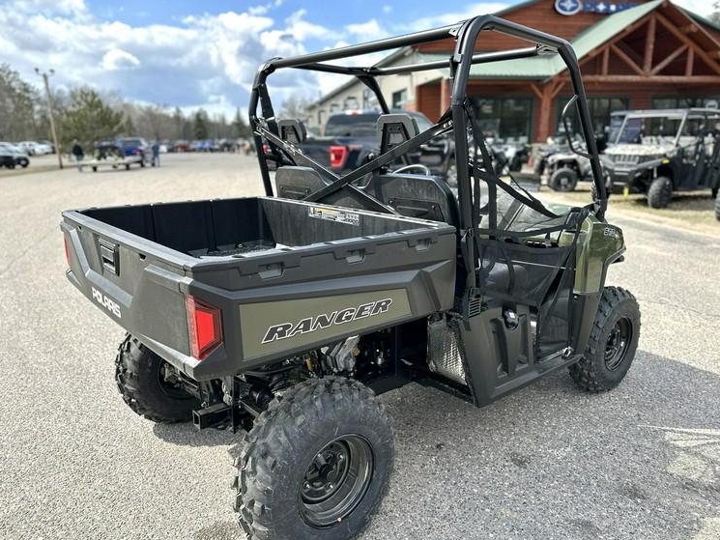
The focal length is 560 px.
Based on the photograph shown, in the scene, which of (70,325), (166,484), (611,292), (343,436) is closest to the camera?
(343,436)

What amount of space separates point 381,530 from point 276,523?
561mm

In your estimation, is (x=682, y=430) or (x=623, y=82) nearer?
(x=682, y=430)

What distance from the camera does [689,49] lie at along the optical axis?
20.5 metres

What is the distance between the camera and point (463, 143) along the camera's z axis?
238 cm

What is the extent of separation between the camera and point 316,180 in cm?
338

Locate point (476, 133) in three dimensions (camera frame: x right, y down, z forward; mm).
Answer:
(536, -624, 2579)

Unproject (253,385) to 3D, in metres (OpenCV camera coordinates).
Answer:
(-0.49, 0.53, 2.61)

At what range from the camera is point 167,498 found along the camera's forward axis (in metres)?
2.67

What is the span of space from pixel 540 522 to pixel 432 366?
2.81 ft

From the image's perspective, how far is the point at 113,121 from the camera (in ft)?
144

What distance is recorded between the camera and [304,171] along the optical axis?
11.3 ft

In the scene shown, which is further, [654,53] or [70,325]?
[654,53]

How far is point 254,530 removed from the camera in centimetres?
213

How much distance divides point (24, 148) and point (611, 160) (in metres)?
51.1

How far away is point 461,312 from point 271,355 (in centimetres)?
100

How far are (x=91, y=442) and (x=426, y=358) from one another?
191 cm

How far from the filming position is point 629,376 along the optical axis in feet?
12.9

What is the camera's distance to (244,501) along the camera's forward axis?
83.6 inches

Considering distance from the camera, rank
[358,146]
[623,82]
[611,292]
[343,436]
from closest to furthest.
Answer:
[343,436]
[611,292]
[358,146]
[623,82]

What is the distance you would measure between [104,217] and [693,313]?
16.5 feet

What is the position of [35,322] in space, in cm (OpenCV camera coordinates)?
(-291, 47, 513)

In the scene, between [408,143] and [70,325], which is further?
[70,325]
